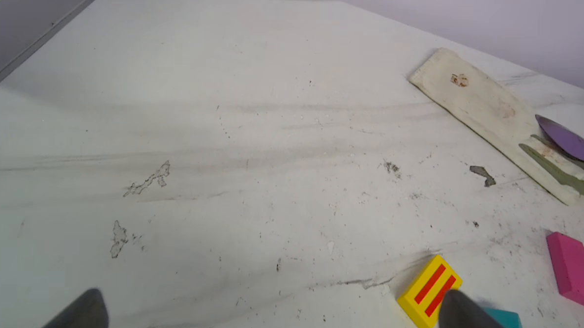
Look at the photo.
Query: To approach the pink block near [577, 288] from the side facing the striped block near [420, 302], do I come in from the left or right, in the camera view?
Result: left
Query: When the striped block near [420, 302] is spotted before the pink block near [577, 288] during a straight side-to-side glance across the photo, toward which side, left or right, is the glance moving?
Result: right
